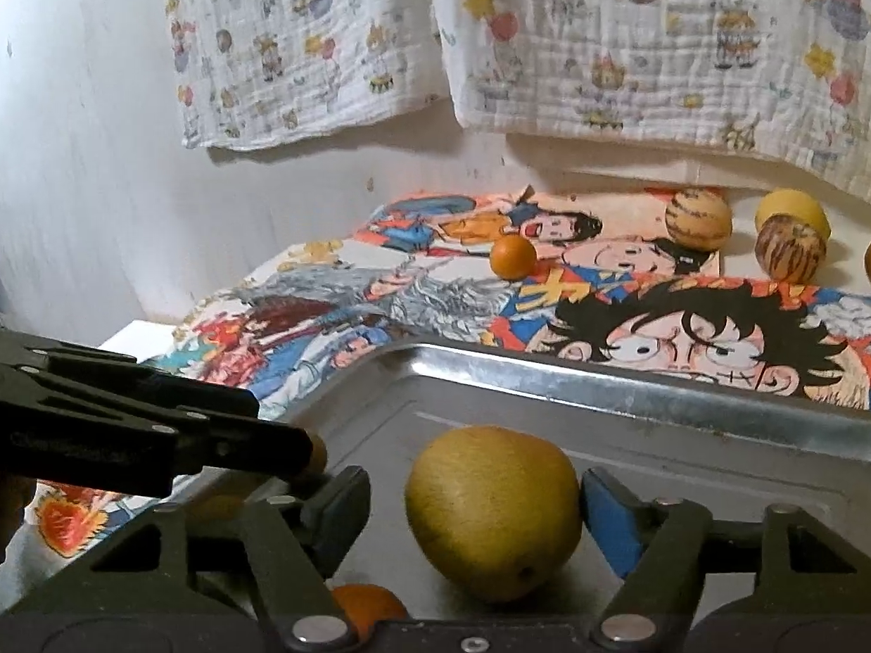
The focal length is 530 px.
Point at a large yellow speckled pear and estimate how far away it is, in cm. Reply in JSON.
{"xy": [494, 518], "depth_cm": 13.7}
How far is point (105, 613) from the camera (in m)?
0.049
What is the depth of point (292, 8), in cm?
53.0
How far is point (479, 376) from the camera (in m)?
0.286
